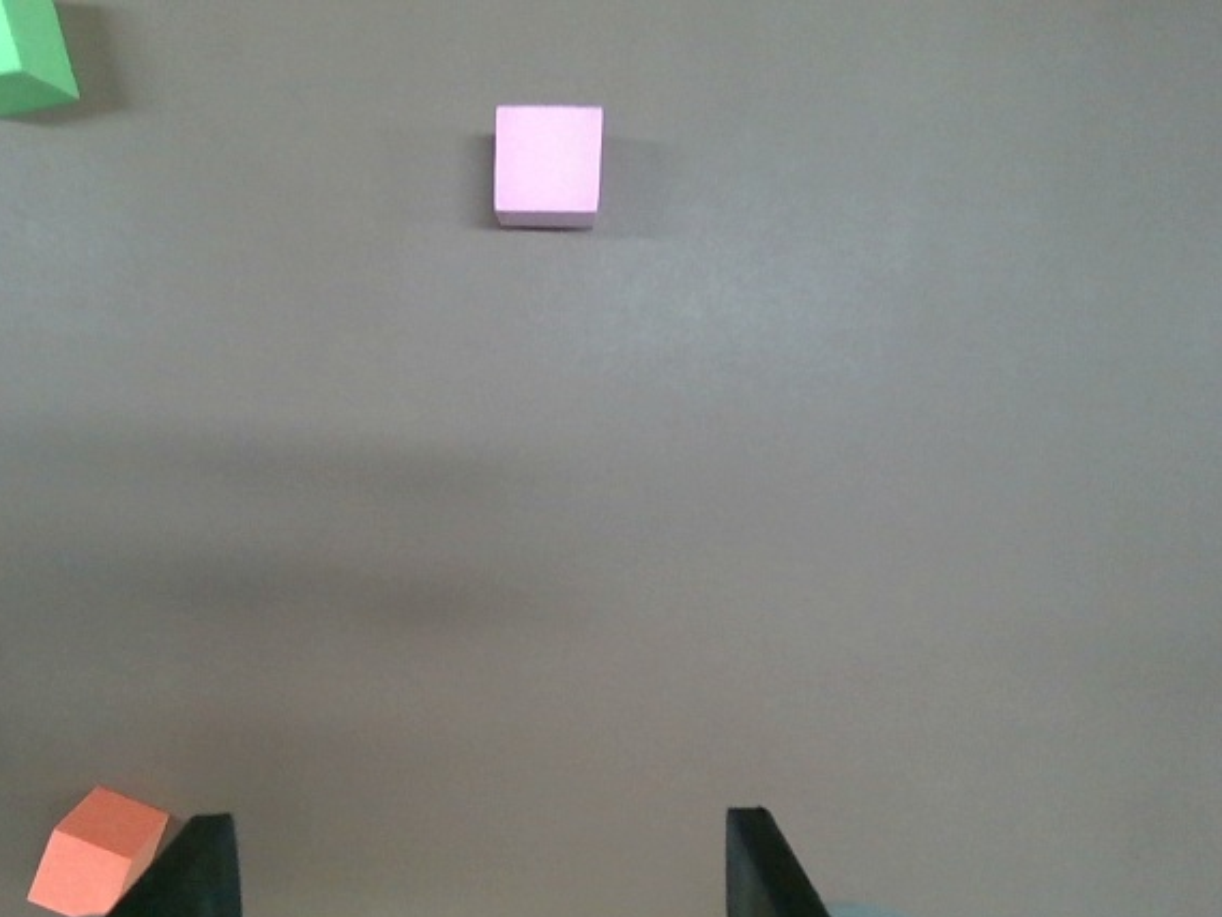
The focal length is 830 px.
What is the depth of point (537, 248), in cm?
55.2
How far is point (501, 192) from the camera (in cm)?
49.1
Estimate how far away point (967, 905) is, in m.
0.638
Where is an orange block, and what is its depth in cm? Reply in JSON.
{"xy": [102, 847], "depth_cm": 59.3}
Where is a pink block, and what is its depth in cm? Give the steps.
Pixel: (546, 183)
Endpoints: (494, 165), (600, 169)
Size in the image = sqrt((600 - 494)^2 + (169 - 165)^2) = 106 px
True size ≈ 6.2 cm
Depth = focal length * true size / size in the image = 830 * 6.2 / 106 = 48.5 cm
